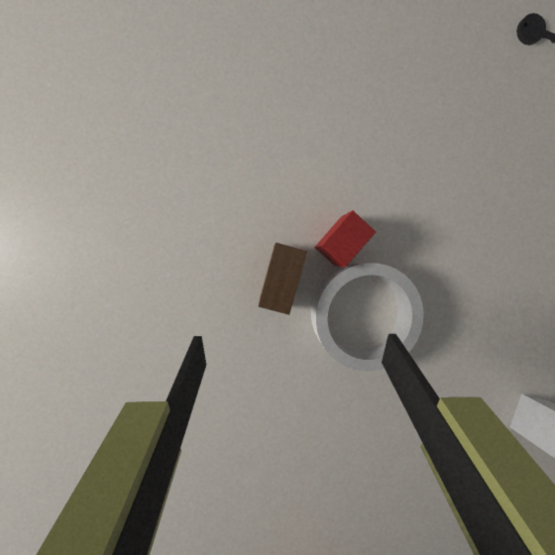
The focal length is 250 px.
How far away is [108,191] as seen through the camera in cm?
22.8

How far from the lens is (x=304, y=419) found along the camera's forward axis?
0.253 meters

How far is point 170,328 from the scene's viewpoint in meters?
0.240

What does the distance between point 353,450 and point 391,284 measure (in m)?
0.173

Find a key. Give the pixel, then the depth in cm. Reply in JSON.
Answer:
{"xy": [533, 30], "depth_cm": 23.2}

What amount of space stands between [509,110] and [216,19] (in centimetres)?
28.1

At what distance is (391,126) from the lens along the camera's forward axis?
23.5 centimetres

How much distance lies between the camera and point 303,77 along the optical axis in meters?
0.228

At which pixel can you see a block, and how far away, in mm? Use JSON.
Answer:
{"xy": [281, 278], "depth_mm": 203}

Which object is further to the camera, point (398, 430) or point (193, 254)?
point (398, 430)

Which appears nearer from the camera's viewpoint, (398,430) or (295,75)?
(295,75)

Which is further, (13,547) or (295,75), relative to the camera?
(13,547)

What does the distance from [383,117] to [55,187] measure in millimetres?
302

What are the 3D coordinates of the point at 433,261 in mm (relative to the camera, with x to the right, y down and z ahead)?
(152, -16, 247)

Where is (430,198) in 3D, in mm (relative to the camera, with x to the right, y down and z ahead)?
(146, -75, 242)

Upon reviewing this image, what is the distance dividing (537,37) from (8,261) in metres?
0.522

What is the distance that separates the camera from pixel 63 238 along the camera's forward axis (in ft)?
0.751

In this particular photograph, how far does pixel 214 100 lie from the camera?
226 mm

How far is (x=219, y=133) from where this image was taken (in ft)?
0.750
